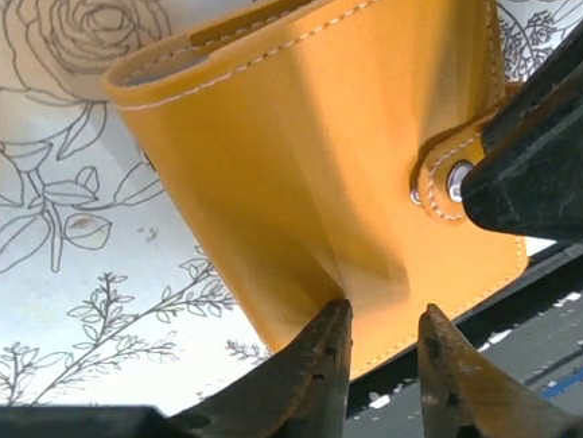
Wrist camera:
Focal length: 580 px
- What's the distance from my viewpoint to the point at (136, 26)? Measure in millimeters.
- ~110 millimetres
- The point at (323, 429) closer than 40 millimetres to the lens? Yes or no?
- no
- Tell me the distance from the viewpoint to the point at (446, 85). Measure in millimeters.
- ~120 millimetres
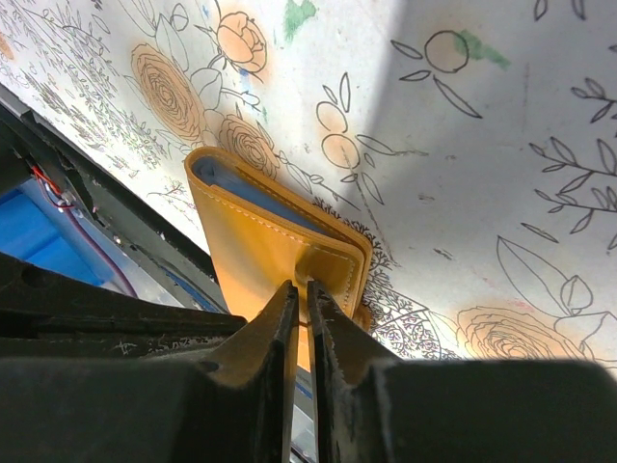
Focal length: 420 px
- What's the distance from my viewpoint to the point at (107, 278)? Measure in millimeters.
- ~683 millimetres
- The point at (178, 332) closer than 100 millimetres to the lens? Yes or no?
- no
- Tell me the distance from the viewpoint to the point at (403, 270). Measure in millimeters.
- ~130 millimetres
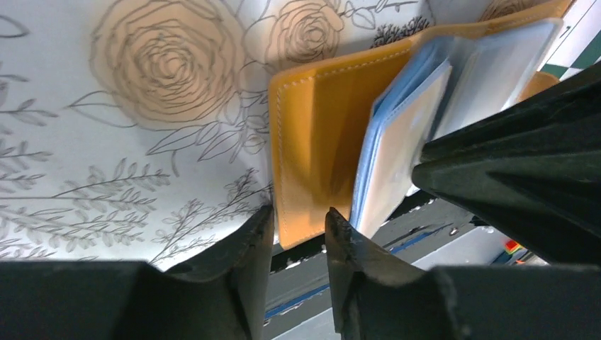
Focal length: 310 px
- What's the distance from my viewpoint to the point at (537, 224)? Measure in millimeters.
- ~117 millimetres
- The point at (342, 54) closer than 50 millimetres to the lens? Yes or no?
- no
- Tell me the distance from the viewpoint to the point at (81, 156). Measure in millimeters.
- ~88 millimetres
